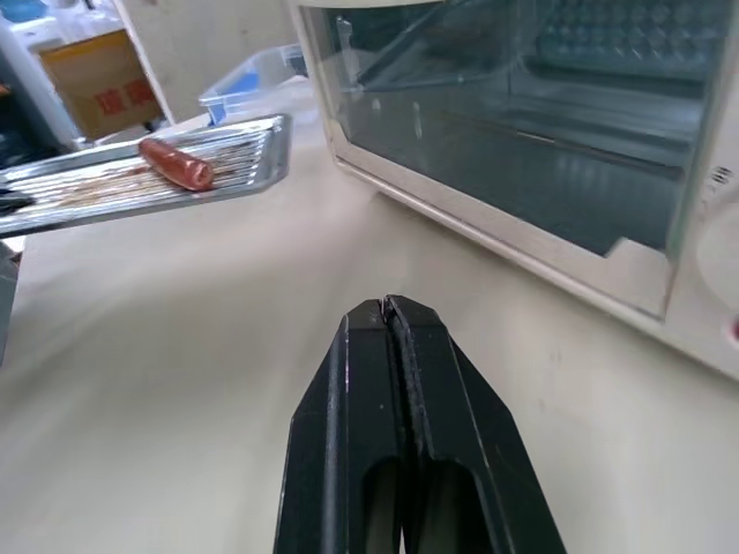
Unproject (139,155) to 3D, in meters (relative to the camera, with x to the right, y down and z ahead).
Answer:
(-0.236, -0.128, 0.476)

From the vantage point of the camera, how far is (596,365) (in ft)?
0.645

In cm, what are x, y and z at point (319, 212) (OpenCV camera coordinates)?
(-3.5, -5.0, 36.2)

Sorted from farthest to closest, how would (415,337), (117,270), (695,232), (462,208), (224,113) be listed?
1. (224,113)
2. (117,270)
3. (462,208)
4. (695,232)
5. (415,337)

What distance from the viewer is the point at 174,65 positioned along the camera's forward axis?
93.0 cm

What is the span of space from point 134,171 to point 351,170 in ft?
0.850

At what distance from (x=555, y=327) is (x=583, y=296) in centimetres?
2.2

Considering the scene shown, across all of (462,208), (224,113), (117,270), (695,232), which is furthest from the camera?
(224,113)

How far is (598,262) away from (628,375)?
0.161 ft

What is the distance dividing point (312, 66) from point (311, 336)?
0.622 feet

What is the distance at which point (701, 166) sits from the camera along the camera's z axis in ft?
0.468

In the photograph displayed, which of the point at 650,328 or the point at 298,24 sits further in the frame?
the point at 298,24

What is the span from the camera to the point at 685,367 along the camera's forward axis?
0.184m

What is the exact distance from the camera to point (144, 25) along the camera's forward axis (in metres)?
0.885

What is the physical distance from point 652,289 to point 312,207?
25.7 cm

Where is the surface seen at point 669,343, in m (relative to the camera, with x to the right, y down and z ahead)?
(0.120, 0.026, 0.178)

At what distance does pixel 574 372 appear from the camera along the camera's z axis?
197mm

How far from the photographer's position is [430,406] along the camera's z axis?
0.207 feet

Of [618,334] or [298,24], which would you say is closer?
[618,334]

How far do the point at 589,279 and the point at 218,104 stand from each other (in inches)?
17.31

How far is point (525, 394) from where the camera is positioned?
19.5cm

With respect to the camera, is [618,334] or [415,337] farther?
[618,334]

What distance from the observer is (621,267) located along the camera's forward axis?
185 millimetres
